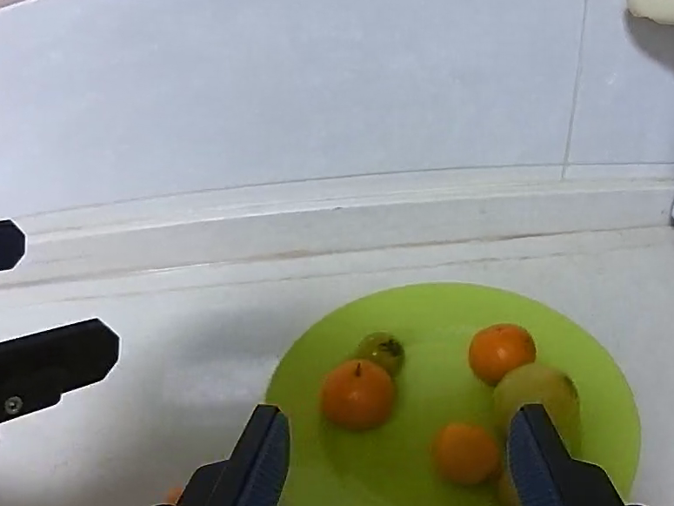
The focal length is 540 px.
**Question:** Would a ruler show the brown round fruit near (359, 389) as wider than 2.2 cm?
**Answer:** Yes

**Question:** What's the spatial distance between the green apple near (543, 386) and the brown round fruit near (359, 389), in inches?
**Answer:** 3.9 in

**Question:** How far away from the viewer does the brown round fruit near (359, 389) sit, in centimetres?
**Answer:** 28.7 cm

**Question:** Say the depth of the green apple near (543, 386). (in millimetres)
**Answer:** 271 mm

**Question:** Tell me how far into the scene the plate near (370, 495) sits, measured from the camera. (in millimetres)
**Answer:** 266 mm

